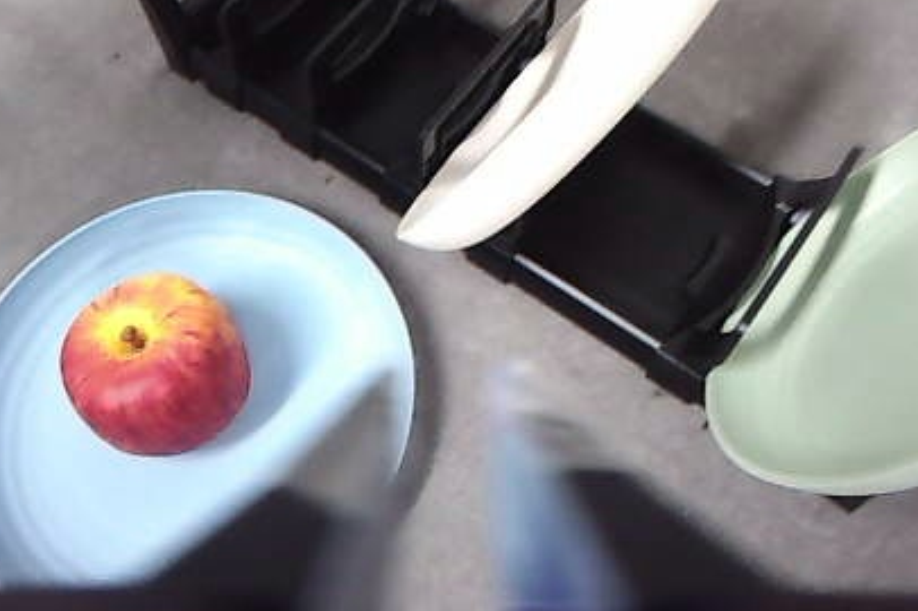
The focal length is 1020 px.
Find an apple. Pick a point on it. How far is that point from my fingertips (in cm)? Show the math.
Where the fingertips would meet: pixel (451, 390), depth ≈ 13.4 cm
Apple: pixel (154, 356), depth ≈ 39.7 cm
Ahead = object depth − fingertip depth = 39.7 − 13.4 = 26.3 cm
Right of the fingertips ≈ -11.5 cm
Down from the fingertips ≈ 3.7 cm
Straight-line distance = √(ahead² + right² + down²) = √(26.3² + (-11.5)² + 3.7²) = 28.9 cm
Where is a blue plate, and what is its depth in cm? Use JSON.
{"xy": [50, 503], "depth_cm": 43.4}
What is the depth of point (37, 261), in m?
0.466
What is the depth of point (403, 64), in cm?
54.2
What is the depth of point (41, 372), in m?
0.461
